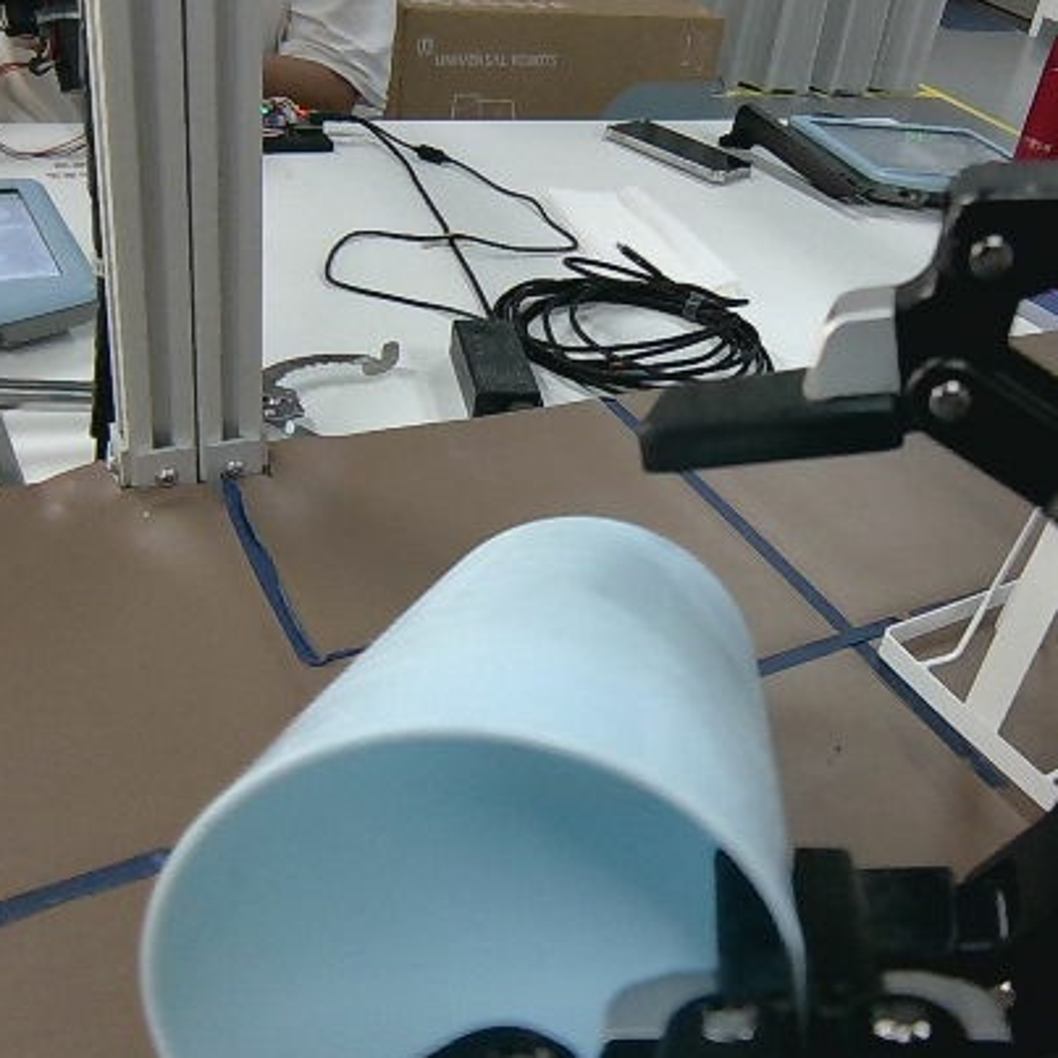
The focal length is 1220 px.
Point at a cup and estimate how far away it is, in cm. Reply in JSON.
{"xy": [476, 836], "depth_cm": 18.5}
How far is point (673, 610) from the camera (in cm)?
18.3
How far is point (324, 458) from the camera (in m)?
0.635
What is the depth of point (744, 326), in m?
1.016
